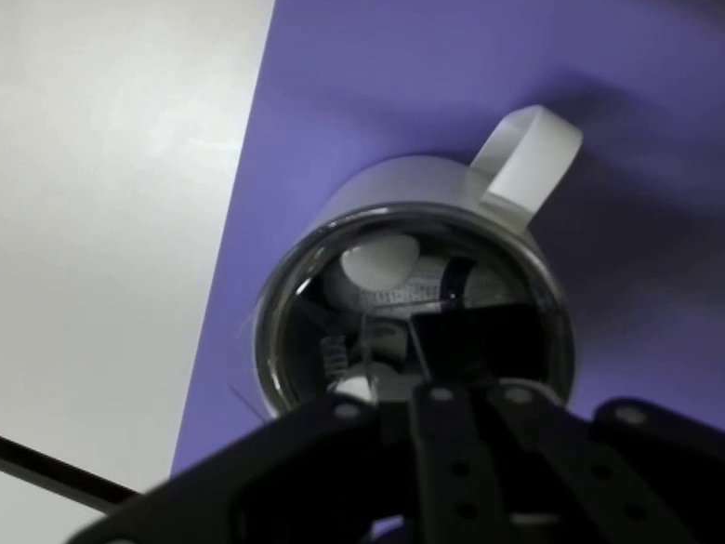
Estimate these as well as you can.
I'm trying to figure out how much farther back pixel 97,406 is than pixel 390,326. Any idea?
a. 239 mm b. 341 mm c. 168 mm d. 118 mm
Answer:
d
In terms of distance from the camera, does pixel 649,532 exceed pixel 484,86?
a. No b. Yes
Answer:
a
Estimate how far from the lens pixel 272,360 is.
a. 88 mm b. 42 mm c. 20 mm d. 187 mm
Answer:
d
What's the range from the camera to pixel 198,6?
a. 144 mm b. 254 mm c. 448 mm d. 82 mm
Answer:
b
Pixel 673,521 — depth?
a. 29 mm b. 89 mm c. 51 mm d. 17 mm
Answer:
b
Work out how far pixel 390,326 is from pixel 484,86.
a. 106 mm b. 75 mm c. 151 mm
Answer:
a
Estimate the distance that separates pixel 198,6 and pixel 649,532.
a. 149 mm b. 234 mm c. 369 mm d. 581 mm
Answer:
b
